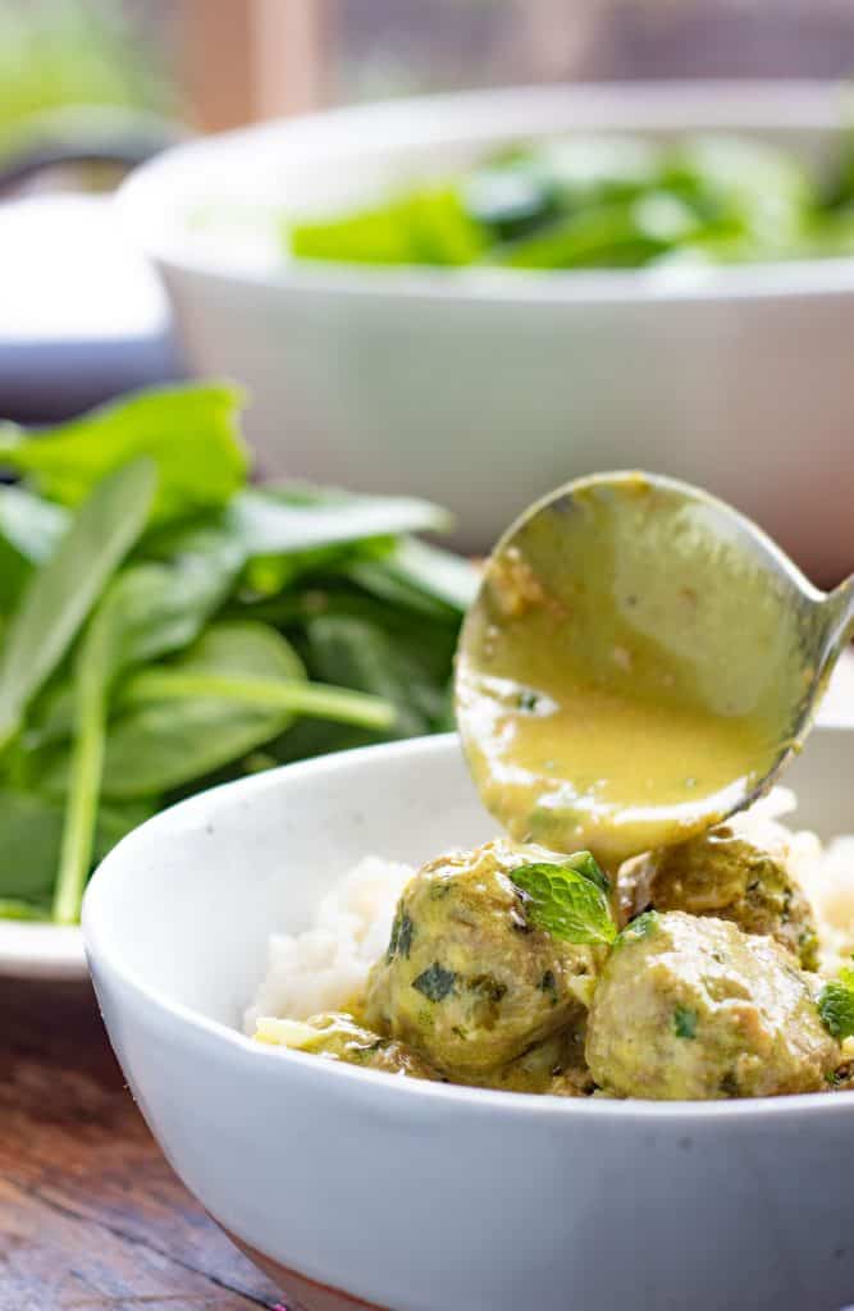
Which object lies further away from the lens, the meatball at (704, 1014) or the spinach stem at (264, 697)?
the spinach stem
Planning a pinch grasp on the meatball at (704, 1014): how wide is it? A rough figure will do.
4 cm
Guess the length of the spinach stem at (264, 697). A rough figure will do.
6 cm
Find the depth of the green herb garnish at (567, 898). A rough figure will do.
51 cm
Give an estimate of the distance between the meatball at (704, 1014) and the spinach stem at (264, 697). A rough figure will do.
25 cm
